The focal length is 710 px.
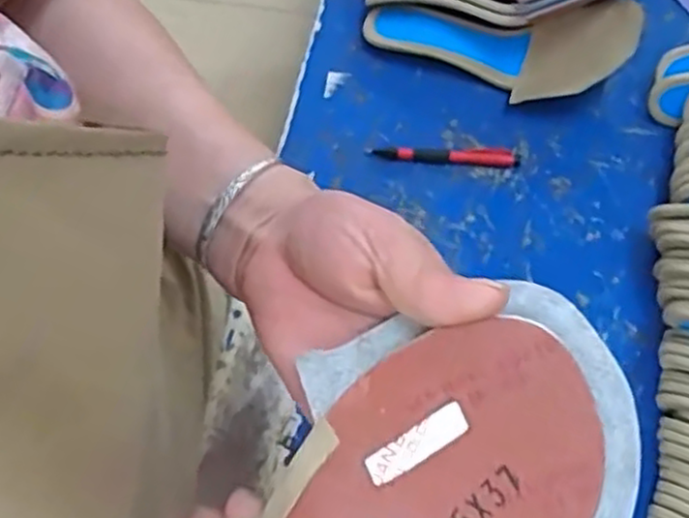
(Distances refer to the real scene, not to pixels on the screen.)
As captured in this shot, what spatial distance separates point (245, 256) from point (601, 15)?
431 mm

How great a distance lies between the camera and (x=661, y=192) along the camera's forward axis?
0.548 m

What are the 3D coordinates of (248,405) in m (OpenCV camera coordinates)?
(-0.066, 0.103, 0.555)

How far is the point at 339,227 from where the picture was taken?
0.875 ft

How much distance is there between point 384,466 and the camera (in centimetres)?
24.4

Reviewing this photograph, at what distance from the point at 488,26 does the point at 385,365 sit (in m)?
0.441

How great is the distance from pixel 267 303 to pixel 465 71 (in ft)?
1.275

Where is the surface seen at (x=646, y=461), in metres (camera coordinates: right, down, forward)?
(0.206, 0.136, 0.478)

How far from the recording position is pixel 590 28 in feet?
1.885

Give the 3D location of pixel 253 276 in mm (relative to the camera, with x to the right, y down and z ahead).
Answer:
(-35, 5, 294)

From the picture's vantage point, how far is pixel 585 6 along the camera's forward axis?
58.2 cm

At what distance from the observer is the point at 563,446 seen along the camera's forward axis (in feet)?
0.761

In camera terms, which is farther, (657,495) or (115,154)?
(657,495)

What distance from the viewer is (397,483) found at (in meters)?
0.242

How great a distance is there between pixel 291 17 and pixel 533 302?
55.55 inches

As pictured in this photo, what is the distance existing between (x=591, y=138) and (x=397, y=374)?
0.405 metres

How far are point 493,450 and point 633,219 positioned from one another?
1.228 ft

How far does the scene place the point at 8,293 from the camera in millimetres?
202

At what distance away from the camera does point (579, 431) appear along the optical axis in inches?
9.13
